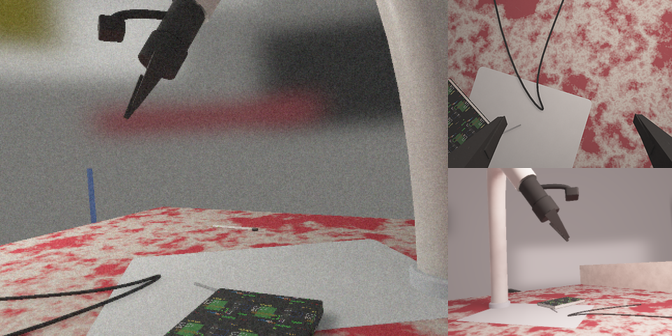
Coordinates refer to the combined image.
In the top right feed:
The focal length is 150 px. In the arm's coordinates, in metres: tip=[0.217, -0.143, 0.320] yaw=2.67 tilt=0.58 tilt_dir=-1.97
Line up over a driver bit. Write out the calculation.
Driver bit: pixel (512, 128)
Where the gripper would land: (576, 103)
Gap right in the image ~ -0.157 m
Gap up in the image ~ -0.058 m
Image right, in the arm's axes = (cos(yaw), sin(yaw)) = (cos(2.67), sin(2.67)) = (-0.891, 0.454)
Image up, in the arm's axes = (-sin(yaw), cos(yaw)) = (-0.454, -0.891)
Move = gap right * image right + gap up * image up = -0.157 * (-0.891, 0.454) + (-0.058) * (-0.454, -0.891) = (0.166, -0.020) m
New position = tip + move = (0.217, -0.143) + (0.166, -0.020) = (0.383, -0.163) m
Length of the move = sqrt(0.166**2 + (-0.020)**2) = 0.167 m
Lined up to begin with (within 0.02 m)? 0.167 >= 0.02, so no
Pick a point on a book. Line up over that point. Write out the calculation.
Book: pixel (460, 117)
Where the gripper would land: (576, 103)
Gap right in the image ~ -0.278 m
Gap up in the image ~ -0.028 m
Image right, in the arm's axes = (cos(yaw), sin(yaw)) = (cos(2.67), sin(2.67)) = (-0.891, 0.454)
Image up, in the arm's axes = (-sin(yaw), cos(yaw)) = (-0.454, -0.891)
Move = gap right * image right + gap up * image up = -0.278 * (-0.891, 0.454) + (-0.028) * (-0.454, -0.891) = (0.260, -0.101) m
New position = tip + move = (0.217, -0.143) + (0.260, -0.101) = (0.477, -0.244) m
Length of the move = sqrt(0.260**2 + (-0.101)**2) = 0.279 m
Lined up to begin with (within 0.02 m)? 0.279 >= 0.02, so no
